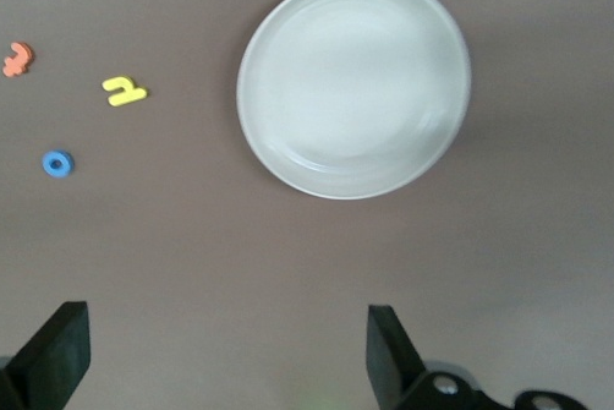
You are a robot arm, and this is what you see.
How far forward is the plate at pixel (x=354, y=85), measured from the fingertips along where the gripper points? The approach depth from the fingertips to the plate at pixel (x=354, y=85) is about 269 mm.
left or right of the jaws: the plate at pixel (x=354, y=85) Relative to the gripper, the plate at pixel (x=354, y=85) is on the right.
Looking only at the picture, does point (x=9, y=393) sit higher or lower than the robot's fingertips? Point (x=9, y=393) is lower in the picture.
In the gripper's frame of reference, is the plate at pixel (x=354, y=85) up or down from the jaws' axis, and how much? In the eye-in-hand camera, the up/down gap between the gripper's aim and the plate at pixel (x=354, y=85) is 80 mm up.
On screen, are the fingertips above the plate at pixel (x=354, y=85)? No.
